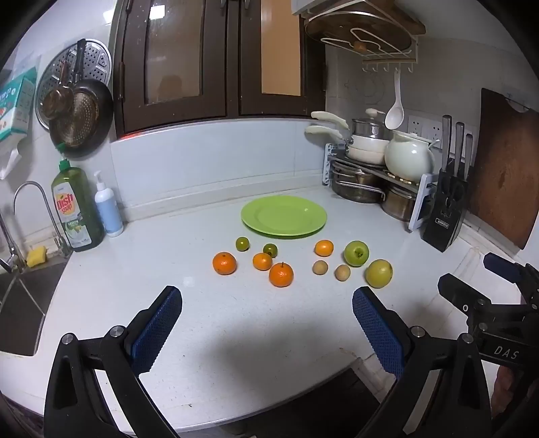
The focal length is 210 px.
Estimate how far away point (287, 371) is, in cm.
20.8
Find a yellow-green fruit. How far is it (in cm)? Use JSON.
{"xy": [379, 274], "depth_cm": 30.6}
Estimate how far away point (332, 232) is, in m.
0.487
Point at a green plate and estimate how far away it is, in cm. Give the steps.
Pixel: (281, 215)
Edges: (241, 212), (326, 219)
Apparent size = √((326 - 241)² + (219 - 212)²) = 85 px
Physical size ≈ 22.0 cm
Distance = focal length × physical size / apparent size = 210 × 22.0 / 85 = 54.4 cm
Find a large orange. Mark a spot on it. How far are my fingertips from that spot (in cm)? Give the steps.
Where the fingertips would meet: at (266, 282), depth ≈ 13.1 cm
Large orange: at (223, 262), depth ≈ 34.8 cm
Ahead = object depth - fingertip depth = 34.8 - 13.1 = 21.7 cm
Right of the fingertips ≈ -7.5 cm
Down from the fingertips ≈ 2.4 cm
Total distance = √(ahead² + right² + down²) = √(21.7² + (-7.5)² + 2.4²) = 23.1 cm
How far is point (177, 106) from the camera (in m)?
0.513
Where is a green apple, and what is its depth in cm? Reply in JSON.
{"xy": [356, 251], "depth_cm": 35.9}
